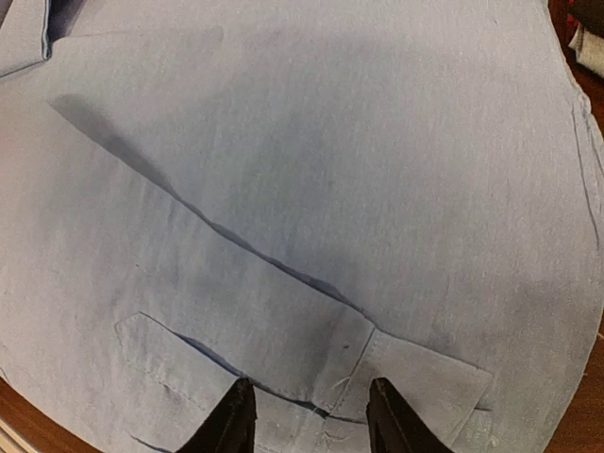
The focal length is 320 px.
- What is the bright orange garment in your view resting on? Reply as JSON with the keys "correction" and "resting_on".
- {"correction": "The garment is pale blue-grey, not bright orange.", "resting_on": "a brown surface"}
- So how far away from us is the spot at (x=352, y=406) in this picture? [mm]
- 117 millimetres, roughly.
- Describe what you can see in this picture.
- A pale blue-grey garment with folds and stitched seams is spread over a brown surface, with two dark gripper fingertips at the bottom edge.
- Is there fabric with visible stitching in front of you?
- Yes, the fabric has visible lines of stitching.
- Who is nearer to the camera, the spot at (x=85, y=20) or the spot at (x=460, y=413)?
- Closer: the spot at (x=460, y=413)
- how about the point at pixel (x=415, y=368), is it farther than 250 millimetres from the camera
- No.
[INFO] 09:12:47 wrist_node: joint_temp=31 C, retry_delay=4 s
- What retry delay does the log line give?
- The retry delay is 4 s.
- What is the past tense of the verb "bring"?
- Brought
